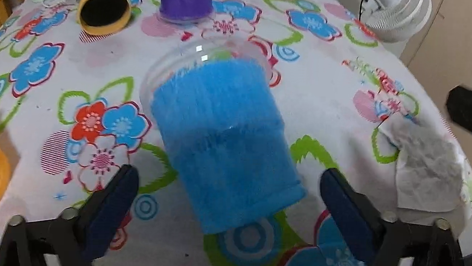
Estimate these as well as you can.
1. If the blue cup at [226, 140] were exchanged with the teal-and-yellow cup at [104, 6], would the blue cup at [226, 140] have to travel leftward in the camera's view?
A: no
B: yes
B
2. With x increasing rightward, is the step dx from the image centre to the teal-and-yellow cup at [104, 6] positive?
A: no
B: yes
A
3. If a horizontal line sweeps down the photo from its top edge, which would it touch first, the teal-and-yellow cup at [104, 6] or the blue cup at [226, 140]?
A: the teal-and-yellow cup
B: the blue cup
A
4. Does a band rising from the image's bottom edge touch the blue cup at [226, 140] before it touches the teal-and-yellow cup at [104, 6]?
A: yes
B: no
A
